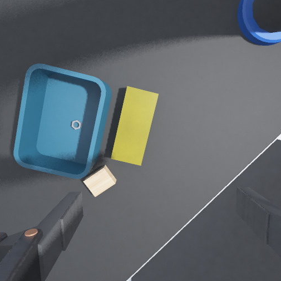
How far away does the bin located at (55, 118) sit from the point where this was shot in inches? 14.0 inches.
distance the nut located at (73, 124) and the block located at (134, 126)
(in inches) 3.7 inches.
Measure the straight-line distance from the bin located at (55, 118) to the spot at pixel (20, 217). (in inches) 7.0 inches.
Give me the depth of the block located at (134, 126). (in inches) 13.1 inches.
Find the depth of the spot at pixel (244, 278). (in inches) 24.3 inches.
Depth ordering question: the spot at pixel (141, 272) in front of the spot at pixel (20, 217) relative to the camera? No.
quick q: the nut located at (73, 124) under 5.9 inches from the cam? No.
